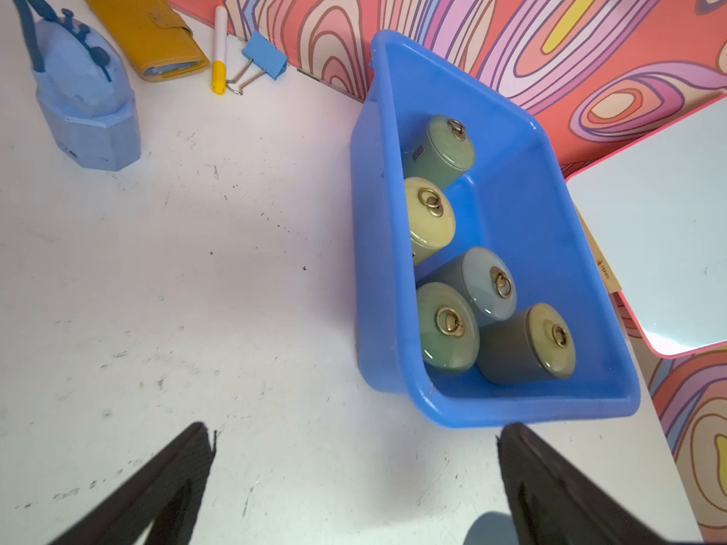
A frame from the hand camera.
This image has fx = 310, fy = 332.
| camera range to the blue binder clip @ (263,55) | 39.4 centimeters |
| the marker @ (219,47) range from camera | 36.3 centimeters |
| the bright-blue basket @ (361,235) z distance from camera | 34.0 centimeters |
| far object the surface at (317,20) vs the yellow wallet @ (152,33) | the surface at (317,20) |
